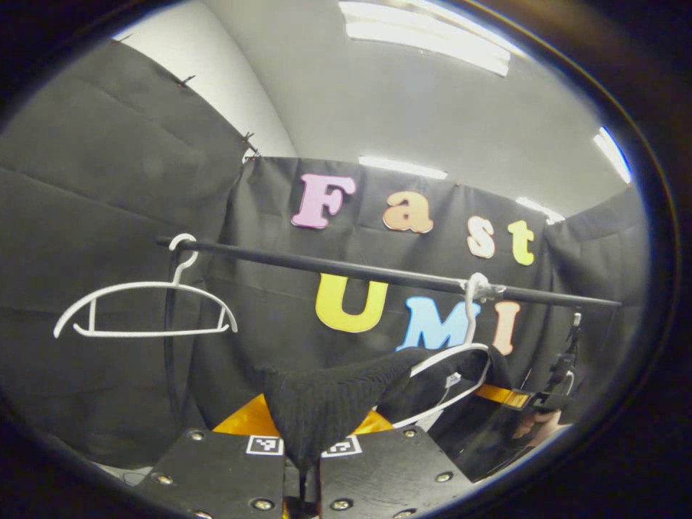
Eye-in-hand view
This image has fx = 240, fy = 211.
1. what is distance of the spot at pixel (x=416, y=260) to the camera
932 millimeters.
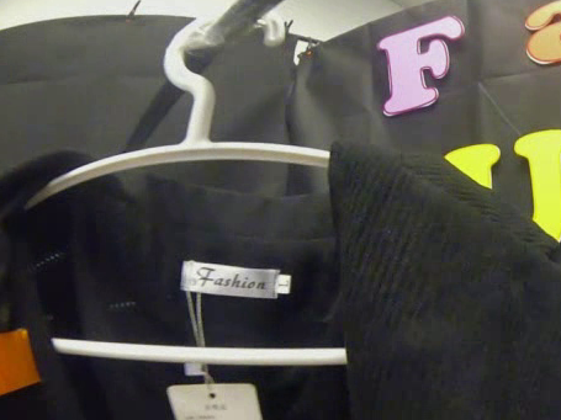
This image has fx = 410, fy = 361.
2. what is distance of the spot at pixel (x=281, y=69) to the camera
1388 millimeters.
